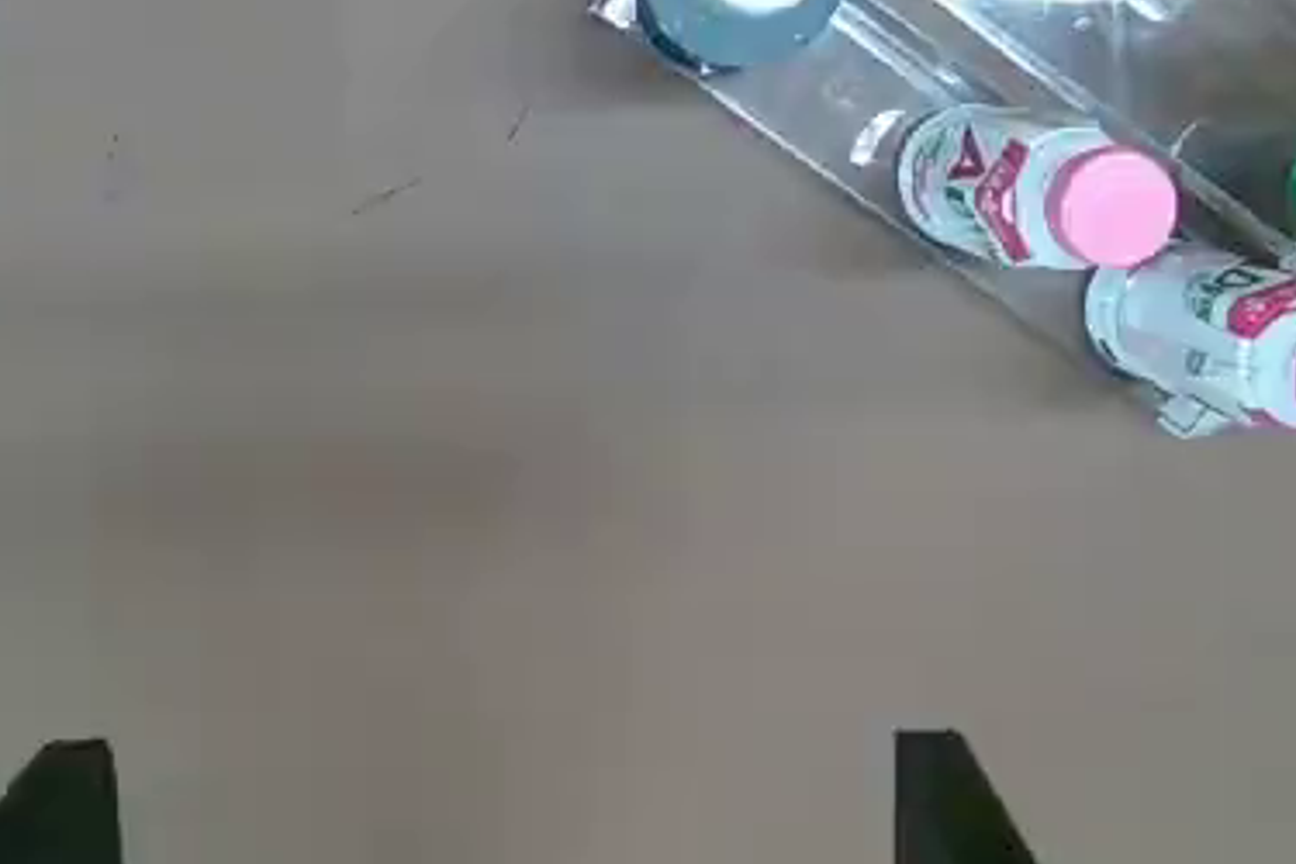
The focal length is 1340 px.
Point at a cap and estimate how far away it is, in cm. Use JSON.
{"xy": [1114, 202], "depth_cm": 44.0}
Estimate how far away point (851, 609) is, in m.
0.670
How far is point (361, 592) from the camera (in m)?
0.670
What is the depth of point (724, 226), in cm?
64.6
